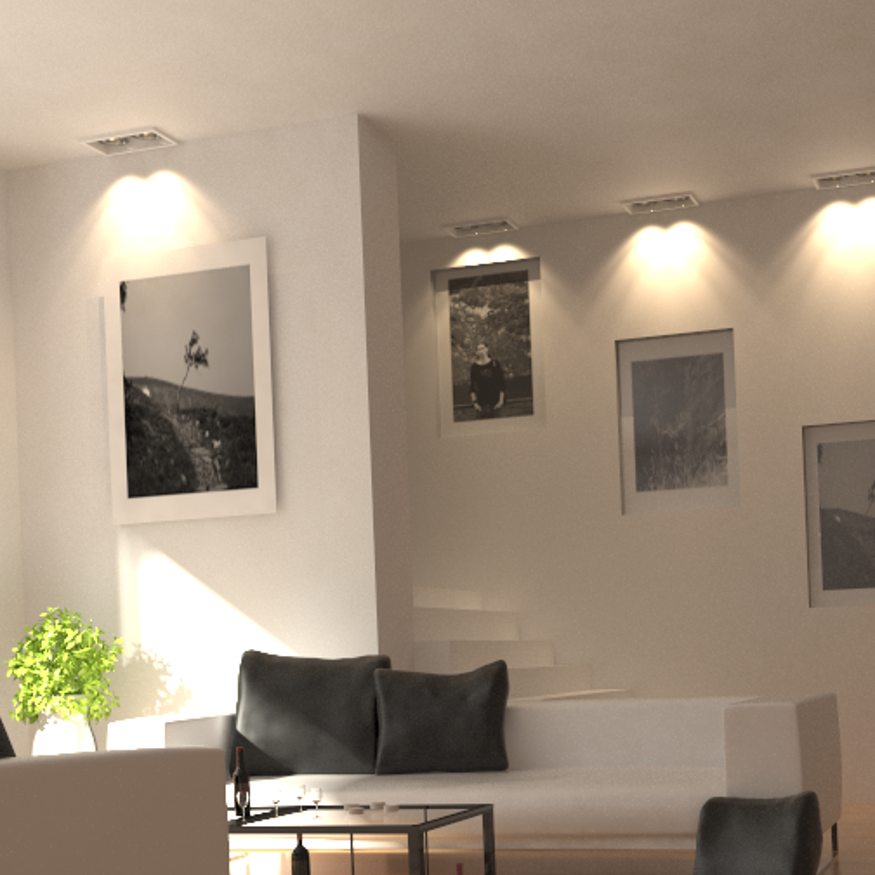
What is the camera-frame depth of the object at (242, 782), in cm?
549.8
